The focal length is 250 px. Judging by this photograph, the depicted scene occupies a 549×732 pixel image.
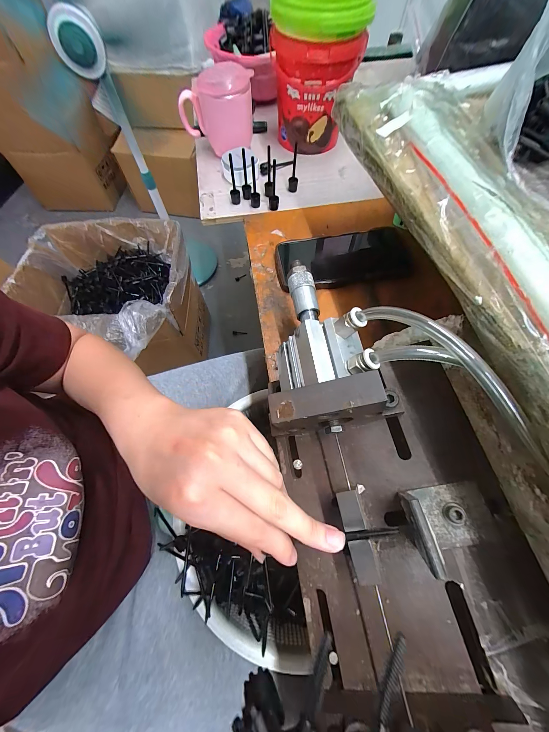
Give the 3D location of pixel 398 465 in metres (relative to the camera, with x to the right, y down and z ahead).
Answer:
(0.093, 0.074, 0.190)

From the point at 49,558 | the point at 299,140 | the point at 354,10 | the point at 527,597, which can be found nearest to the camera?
the point at 527,597

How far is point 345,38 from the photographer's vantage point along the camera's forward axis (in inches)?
12.61

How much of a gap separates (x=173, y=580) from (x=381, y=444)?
1.107ft

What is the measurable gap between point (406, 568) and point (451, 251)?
0.207m

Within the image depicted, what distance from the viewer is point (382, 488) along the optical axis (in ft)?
0.616

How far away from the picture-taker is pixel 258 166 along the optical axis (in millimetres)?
400

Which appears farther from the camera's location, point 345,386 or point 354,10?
point 354,10

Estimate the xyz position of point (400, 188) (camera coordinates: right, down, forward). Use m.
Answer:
(0.093, -0.132, 0.187)

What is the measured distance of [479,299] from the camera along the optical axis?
13.8 centimetres

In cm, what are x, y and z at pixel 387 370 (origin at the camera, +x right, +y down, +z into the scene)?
(9.7, 0.4, 21.6)

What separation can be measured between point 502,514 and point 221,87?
57.5cm

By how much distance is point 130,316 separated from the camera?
1.975 ft

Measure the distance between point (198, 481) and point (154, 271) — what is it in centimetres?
86.0

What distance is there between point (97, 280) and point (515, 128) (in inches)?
37.07

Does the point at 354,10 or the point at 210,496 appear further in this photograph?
the point at 354,10

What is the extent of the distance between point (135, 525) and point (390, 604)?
11.28 inches

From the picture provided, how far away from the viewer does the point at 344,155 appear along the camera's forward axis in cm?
41.4

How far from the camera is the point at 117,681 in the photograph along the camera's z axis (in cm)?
25.6

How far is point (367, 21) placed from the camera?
12.45 inches

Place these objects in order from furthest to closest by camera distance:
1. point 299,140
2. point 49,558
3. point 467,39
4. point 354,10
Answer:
point 299,140
point 354,10
point 467,39
point 49,558

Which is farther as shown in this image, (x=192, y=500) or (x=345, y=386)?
(x=345, y=386)

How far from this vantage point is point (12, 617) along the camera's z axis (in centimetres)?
17.2
